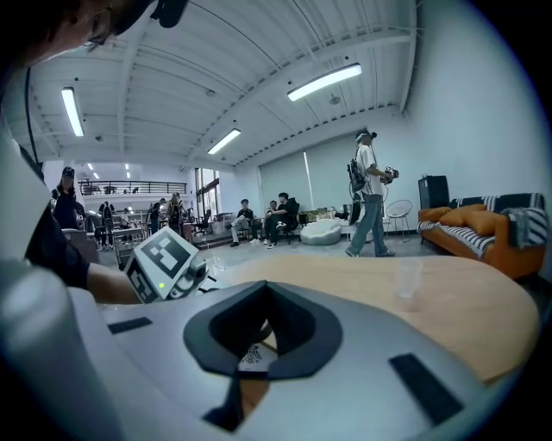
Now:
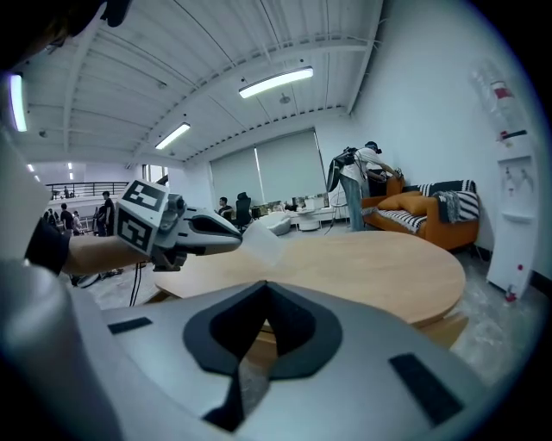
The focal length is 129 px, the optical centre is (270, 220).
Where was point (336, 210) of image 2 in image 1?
[392, 221]
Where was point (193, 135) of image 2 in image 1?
[244, 140]
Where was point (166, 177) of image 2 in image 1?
[217, 179]
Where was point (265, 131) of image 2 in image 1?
[314, 134]
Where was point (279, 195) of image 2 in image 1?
[328, 202]
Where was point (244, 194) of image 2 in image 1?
[293, 199]
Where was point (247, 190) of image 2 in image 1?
[296, 195]
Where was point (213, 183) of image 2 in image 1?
[262, 188]
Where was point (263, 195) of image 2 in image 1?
[312, 201]
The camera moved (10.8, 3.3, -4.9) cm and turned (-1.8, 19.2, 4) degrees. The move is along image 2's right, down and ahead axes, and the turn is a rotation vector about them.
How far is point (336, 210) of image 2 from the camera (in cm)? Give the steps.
Same point in image 1: (392, 221)
Lens distortion: too large to triangulate
Estimated depth ≈ 289.5 cm
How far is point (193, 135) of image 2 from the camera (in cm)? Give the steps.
Same point in image 1: (244, 140)
Lens distortion: too large to triangulate
Estimated depth ≈ 273.6 cm
